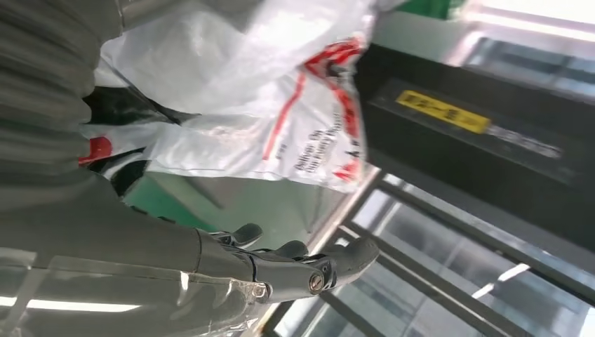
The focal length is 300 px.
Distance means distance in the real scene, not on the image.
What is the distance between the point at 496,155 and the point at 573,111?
0.078 m

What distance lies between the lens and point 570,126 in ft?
0.876

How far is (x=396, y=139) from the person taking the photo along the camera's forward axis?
31.8 centimetres

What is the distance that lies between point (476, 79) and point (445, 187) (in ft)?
0.426

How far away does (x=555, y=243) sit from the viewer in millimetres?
245

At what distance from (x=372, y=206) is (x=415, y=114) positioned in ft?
8.533

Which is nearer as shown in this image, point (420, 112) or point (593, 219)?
point (593, 219)

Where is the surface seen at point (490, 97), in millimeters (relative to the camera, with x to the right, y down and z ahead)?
(198, -77, 306)

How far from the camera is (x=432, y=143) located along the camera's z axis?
11.93 inches

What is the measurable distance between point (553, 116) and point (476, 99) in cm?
6.6

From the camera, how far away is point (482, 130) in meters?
0.293

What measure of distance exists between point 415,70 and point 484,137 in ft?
0.374

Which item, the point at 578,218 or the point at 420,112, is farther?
the point at 420,112

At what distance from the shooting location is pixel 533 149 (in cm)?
26.9

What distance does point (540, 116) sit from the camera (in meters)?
0.280

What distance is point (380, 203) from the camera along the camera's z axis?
2.818 metres

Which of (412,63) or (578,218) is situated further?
(412,63)

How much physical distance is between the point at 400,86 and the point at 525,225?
187mm

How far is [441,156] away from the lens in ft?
0.966

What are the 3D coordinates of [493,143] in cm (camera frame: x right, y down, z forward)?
(18.6, -2.7, 28.3)

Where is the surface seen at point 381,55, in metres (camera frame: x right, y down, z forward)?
(0.106, -0.146, 0.377)
